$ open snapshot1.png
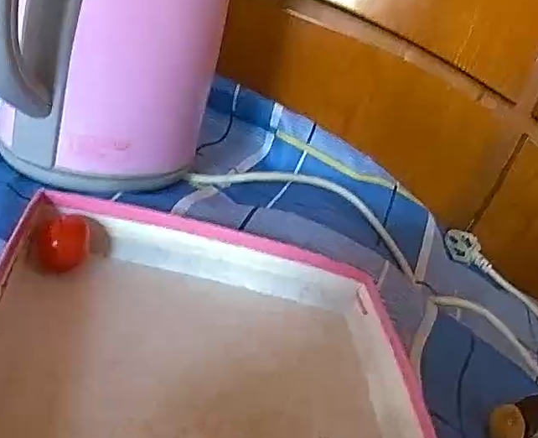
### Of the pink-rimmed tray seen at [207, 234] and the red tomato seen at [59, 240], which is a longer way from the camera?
The pink-rimmed tray.

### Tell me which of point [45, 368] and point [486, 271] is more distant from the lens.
Point [486, 271].

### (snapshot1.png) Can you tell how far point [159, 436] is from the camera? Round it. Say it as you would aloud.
Eighteen centimetres.

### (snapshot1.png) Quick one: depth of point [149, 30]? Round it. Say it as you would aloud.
Twenty-eight centimetres.

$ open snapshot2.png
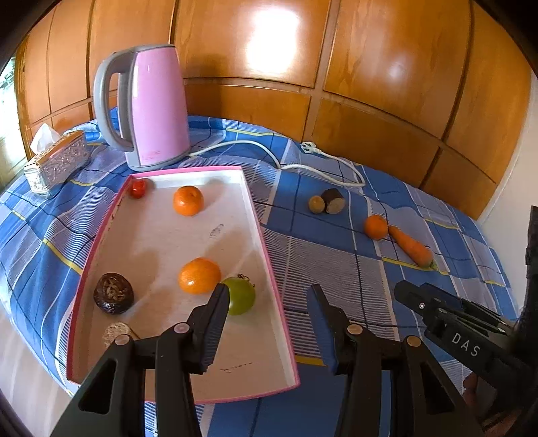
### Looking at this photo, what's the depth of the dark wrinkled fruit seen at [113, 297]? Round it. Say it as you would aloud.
Fourteen centimetres.

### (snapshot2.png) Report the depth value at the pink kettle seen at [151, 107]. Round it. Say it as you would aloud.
Twenty-six centimetres.

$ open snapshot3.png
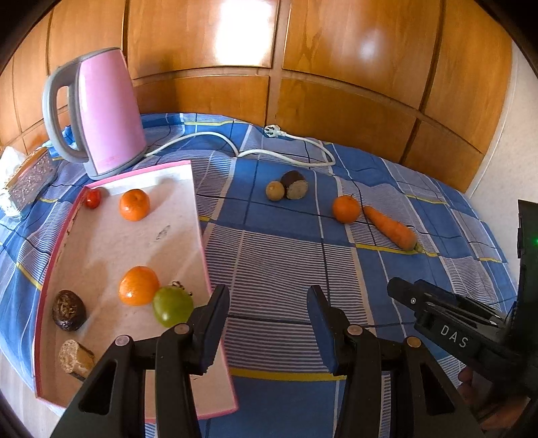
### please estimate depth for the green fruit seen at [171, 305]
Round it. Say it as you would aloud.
Thirteen centimetres.

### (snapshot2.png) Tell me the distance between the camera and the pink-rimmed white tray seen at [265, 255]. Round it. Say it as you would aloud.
Nineteen centimetres.

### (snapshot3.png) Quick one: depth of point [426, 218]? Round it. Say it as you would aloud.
Thirty-one centimetres.

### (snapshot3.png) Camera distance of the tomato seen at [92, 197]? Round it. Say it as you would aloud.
Twenty-two centimetres.

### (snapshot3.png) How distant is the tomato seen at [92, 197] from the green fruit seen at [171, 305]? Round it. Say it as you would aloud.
Twenty-three centimetres.

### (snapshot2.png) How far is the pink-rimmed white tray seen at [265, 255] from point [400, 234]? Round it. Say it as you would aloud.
Twenty-four centimetres.

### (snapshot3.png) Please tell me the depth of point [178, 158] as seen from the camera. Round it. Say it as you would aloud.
Thirty-one centimetres.

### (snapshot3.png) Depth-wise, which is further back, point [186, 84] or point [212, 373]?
Point [186, 84].

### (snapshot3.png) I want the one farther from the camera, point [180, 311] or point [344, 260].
Point [344, 260].

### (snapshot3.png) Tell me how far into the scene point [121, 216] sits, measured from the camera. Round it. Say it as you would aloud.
Twenty-two centimetres.

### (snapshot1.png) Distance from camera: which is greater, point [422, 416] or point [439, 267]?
Point [439, 267].

